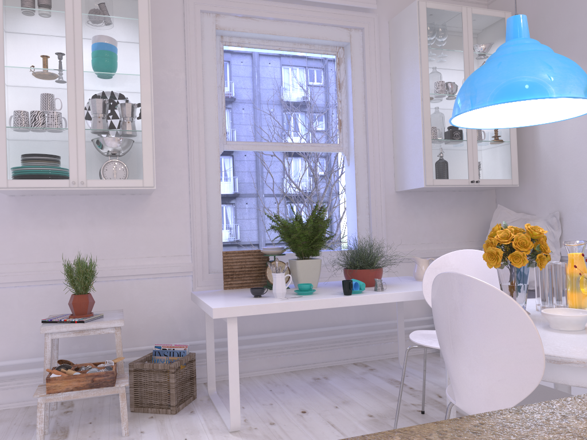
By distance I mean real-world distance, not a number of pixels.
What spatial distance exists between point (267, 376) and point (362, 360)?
730mm

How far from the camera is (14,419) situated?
9.01 feet

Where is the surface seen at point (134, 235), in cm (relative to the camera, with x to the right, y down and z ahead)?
(-101, 10, 325)

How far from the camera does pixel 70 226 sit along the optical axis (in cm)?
312

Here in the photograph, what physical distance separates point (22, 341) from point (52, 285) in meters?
0.36

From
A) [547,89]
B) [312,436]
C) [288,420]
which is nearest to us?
[547,89]

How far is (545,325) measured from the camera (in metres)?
1.68

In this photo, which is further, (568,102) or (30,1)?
(30,1)

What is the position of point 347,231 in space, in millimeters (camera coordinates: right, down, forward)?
(422, 87, 3965)

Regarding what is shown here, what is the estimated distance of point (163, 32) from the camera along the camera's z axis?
334 centimetres

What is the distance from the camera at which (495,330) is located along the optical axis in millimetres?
1290

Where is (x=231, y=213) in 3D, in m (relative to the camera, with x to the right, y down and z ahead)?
(-0.84, -0.08, 6.85)

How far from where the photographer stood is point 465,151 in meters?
3.63

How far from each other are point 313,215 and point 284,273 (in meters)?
0.50

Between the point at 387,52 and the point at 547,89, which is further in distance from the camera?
the point at 387,52

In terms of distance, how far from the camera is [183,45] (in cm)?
338

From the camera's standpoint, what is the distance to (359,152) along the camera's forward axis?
383 cm

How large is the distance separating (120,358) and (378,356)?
1903 millimetres

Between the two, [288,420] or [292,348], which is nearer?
[288,420]

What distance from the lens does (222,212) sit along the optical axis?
682cm

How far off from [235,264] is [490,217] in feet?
7.38

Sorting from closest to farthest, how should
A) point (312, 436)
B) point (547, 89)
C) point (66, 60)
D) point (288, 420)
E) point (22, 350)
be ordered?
point (547, 89) → point (312, 436) → point (288, 420) → point (66, 60) → point (22, 350)

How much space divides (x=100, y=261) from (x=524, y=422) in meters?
3.14
